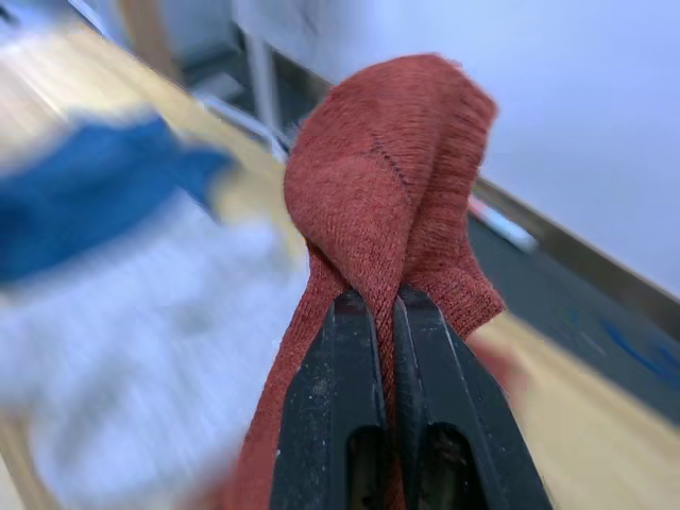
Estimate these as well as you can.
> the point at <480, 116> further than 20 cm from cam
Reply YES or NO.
NO
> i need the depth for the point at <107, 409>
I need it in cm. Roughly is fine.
23 cm
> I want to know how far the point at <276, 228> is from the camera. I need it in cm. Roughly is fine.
30 cm
